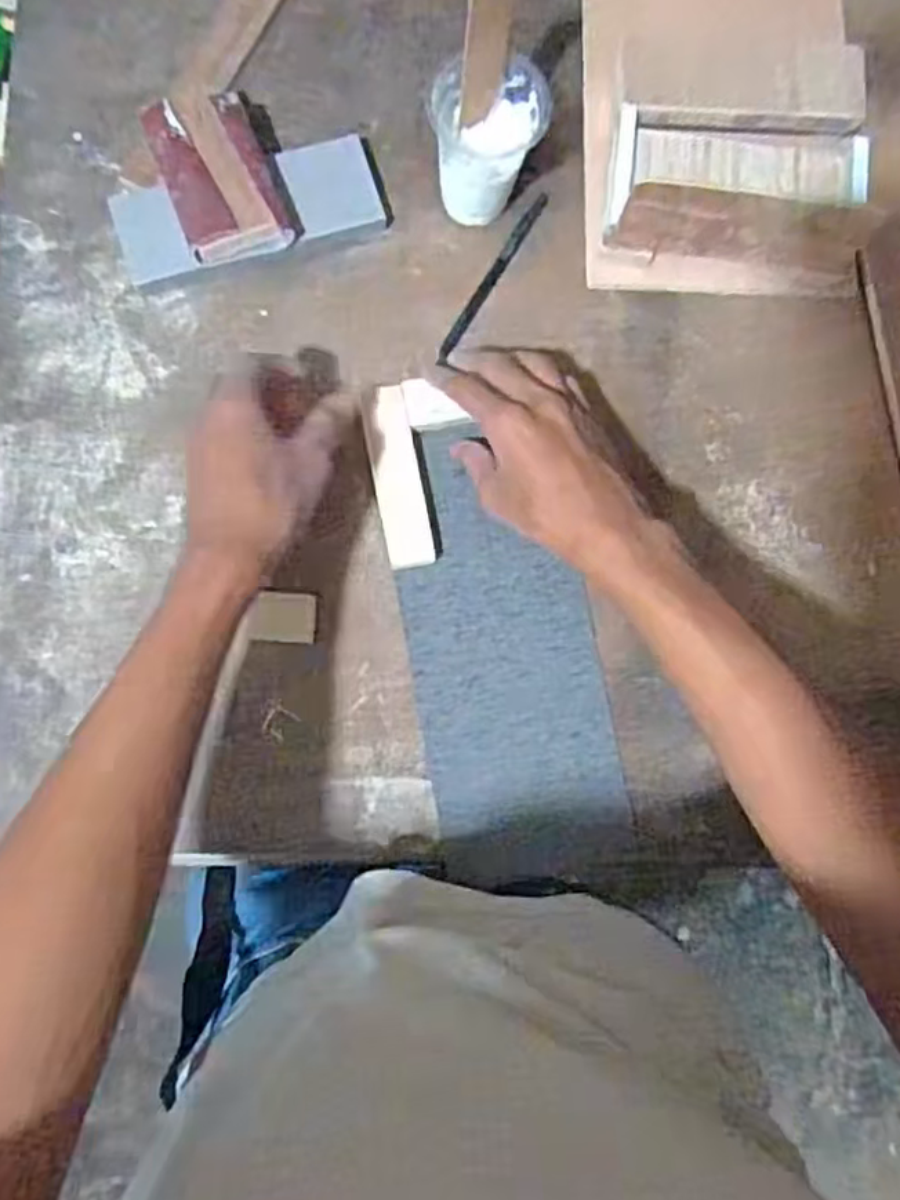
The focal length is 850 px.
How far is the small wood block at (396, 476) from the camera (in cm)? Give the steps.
Opposite edges: (379, 386), (415, 567)
Physical span parallel to the image plane ≈ 11.8 cm
Span in pixels = √((415 - 379)² + (567 - 386)²) = 185 px
Distance from the camera = focal length · physical span / span in pixels = 850 · 11.8 / 185 = 54.2 cm
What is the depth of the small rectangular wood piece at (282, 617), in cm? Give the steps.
Opposite edges: (247, 617), (317, 617)
Physical span parallel to the image plane ≈ 4.4 cm
Span in pixels = 317 - 247 = 70 px
Distance from the camera = focal length · physical span / span in pixels = 850 · 4.4 / 70 = 53.4 cm
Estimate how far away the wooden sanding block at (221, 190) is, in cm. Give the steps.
Opposite edges: (197, 94), (251, 256)
Physical span parallel to the image plane ≈ 10.9 cm
Span in pixels = √((251 - 197)² + (256 - 94)²) = 171 px
Distance from the camera = focal length · physical span / span in pixels = 850 · 10.9 / 171 = 54.2 cm
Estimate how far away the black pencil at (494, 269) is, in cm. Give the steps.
Opposite edges: (544, 193), (437, 365)
Physical span parallel to the image plane ≈ 13.7 cm
Span in pixels = √((544 - 437)² + (365 - 193)²) = 203 px
Distance from the camera = focal length · physical span / span in pixels = 850 · 13.7 / 203 = 57.4 cm
